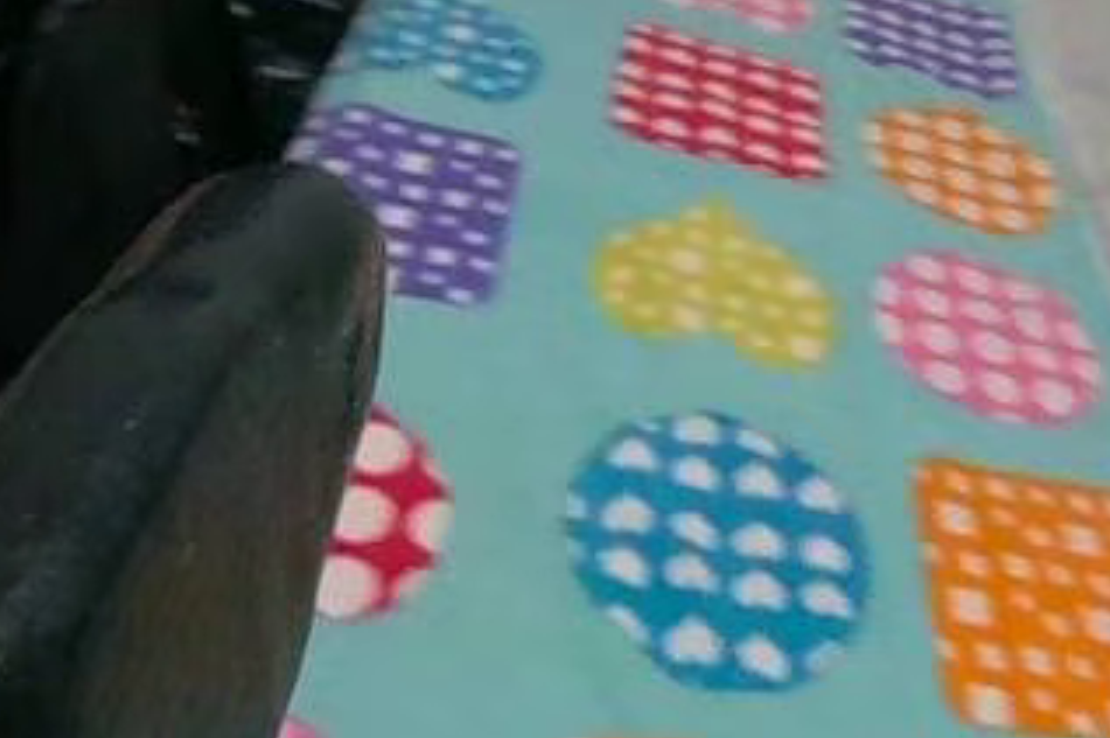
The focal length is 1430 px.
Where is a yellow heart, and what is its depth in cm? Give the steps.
Pixel: (691, 274)
Opposite edges: (601, 251), (830, 303)
Apparent size = sqrt((830 - 601)**2 + (303 - 251)**2) = 235 px
True size ~ 12.1 cm
Distance from the camera = focal length * true size / apparent size = 1430 * 12.1 / 235 = 73.6 cm
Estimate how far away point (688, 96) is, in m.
0.865
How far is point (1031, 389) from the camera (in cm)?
73.6
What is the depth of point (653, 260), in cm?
72.7
